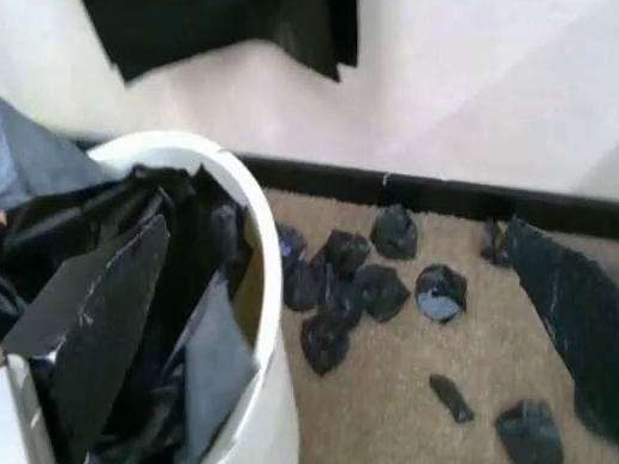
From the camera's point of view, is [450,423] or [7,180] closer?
[7,180]

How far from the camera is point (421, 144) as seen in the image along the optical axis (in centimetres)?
52.6

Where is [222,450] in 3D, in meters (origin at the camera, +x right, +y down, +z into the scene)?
(-0.047, 0.089, 0.211)

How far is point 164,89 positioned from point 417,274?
0.43 metres

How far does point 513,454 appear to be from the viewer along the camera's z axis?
433 millimetres

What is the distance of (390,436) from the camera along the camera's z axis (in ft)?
1.51

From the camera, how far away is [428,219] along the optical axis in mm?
584

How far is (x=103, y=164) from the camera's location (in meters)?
0.34

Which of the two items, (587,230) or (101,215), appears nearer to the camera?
(101,215)

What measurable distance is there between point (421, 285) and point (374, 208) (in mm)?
120

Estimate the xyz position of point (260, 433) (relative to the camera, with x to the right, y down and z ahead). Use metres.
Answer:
(-0.031, 0.094, 0.242)

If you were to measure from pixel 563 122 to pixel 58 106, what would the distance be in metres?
0.78

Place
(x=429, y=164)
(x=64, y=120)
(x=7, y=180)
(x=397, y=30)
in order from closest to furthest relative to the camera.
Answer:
(x=7, y=180), (x=397, y=30), (x=429, y=164), (x=64, y=120)

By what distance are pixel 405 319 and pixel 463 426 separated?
0.380ft

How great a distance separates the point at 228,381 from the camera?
0.21 metres

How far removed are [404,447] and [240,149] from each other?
39.8 centimetres

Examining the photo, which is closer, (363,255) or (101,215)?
(101,215)

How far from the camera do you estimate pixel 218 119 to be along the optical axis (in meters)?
0.59

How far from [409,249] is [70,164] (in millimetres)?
434

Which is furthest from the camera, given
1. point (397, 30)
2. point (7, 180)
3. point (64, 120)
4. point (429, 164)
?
point (64, 120)

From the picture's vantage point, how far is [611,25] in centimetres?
37.9

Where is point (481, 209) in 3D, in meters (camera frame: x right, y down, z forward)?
(0.243, -0.024, 0.561)

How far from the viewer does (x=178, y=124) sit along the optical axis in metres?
0.62
